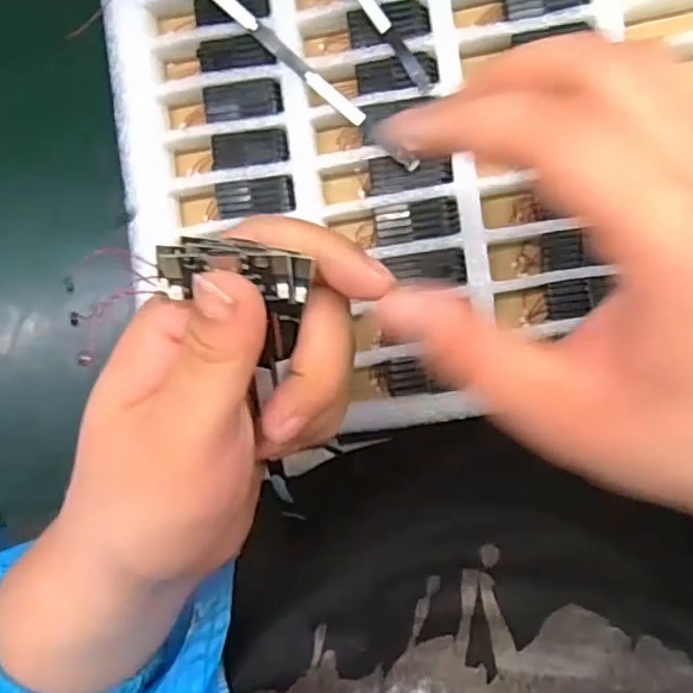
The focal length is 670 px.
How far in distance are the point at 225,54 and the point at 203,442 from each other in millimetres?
226

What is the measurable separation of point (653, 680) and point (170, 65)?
347mm

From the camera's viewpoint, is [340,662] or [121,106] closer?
[340,662]

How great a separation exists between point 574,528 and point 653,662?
0.263 ft

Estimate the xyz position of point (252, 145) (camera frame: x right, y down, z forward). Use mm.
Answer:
(-47, -102, 334)

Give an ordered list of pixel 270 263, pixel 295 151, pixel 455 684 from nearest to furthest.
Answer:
1. pixel 270 263
2. pixel 455 684
3. pixel 295 151

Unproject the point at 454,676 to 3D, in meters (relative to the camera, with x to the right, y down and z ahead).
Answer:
(0.036, 0.107, 0.229)

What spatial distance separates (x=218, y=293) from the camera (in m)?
0.179

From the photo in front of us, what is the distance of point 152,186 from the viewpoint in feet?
1.117

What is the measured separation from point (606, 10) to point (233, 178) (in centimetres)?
19.9

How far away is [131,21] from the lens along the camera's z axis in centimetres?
33.8

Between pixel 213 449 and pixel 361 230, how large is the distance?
6.95 inches

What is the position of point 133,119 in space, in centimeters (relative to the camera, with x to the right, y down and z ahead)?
(-10.8, -11.6, 33.8)

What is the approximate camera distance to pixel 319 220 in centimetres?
32.2

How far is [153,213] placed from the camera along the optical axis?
34.3 centimetres

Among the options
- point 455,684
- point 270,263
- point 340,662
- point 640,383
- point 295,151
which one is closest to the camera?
point 640,383

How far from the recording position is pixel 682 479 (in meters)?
0.170

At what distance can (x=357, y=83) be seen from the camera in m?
0.325

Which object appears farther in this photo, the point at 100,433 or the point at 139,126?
the point at 139,126

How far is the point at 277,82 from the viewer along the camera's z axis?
32.6 centimetres

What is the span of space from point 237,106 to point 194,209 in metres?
0.064

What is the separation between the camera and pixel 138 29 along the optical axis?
0.340 metres

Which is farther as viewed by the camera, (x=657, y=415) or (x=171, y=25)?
(x=171, y=25)
